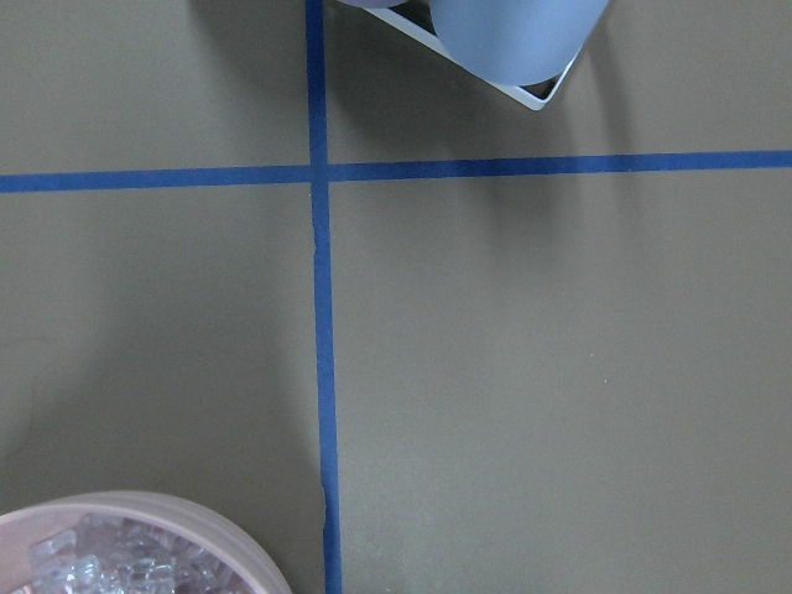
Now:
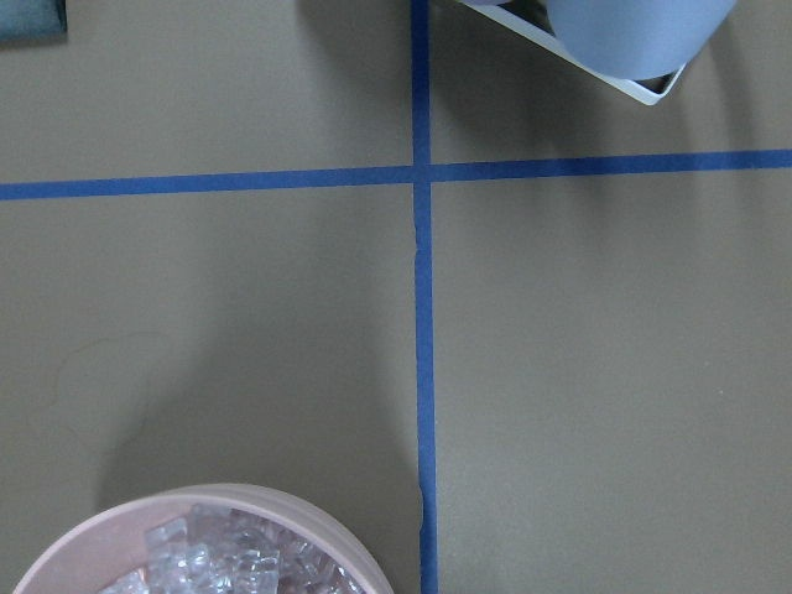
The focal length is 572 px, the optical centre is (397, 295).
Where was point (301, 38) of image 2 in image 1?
[193, 34]
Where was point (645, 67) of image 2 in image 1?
[525, 70]
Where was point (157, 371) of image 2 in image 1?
[44, 378]
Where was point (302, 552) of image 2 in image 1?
[199, 558]
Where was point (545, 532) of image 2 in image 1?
[444, 523]
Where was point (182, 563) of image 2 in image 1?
[70, 577]
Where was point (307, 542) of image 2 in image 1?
[202, 548]
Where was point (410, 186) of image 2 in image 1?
[307, 185]
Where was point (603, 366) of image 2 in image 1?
[496, 360]
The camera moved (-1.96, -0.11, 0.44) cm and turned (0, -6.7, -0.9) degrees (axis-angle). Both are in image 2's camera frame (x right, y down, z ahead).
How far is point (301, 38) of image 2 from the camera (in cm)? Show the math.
In image 1: (193, 34)
Lens distortion: small
Corrected for the turn = (193, 34) rotated by (0, 6.7, 0.9) degrees = (270, 40)
Shift in x = 270 - 301 = -31 px
Pixels from centre = 270 - 397 = -127 px
Depth = (focal length × move right - pixels from centre × move ahead) / shift = (572 × (-1.96) - (-127) × 0.44) / (-31) = (-1121.12 - (-55.88)) / (-31) = -1065.24 / (-31) = 34.4 cm
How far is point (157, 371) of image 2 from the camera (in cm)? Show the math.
In image 1: (44, 378)
Lens distortion: small
Corrected for the turn = (44, 378) rotated by (0, 6.7, 0.9) degrees = (129, 368)
Shift in x = 129 - 157 = -28 px
Pixels from centre = 129 - 397 = -268 px
Depth = (focal length × move right - pixels from centre × move ahead) / shift = (572 × (-1.96) - (-268) × 0.44) / (-28) = (-1121.12 - (-117.92)) / (-28) = -1003.2 / (-28) = 35.8 cm
